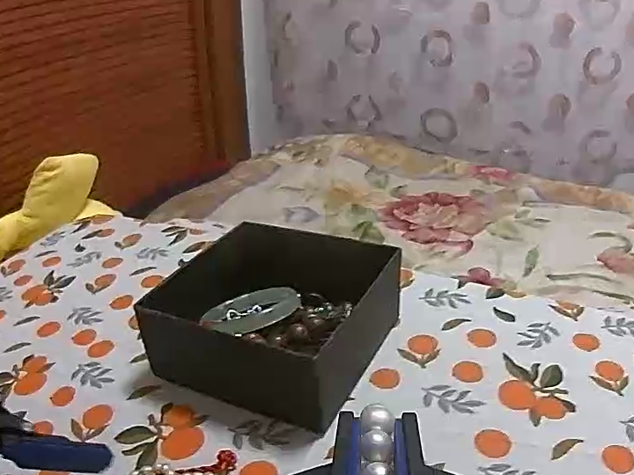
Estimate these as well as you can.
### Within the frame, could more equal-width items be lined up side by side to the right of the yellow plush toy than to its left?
yes

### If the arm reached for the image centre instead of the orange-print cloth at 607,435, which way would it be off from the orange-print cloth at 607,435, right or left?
left

